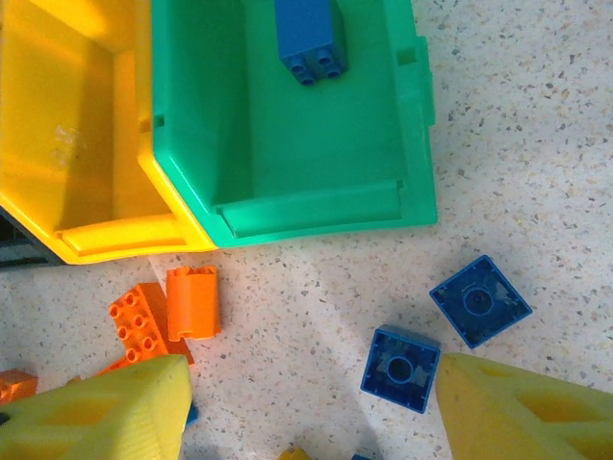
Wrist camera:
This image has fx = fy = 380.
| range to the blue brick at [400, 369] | 184 mm |
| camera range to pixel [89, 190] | 263 mm |
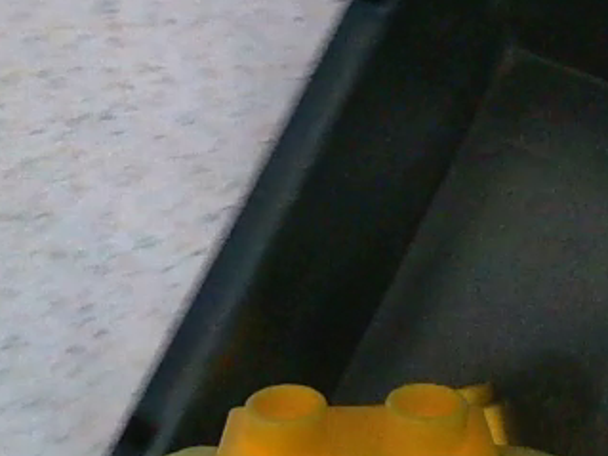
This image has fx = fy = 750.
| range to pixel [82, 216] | 242 mm |
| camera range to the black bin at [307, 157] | 140 mm |
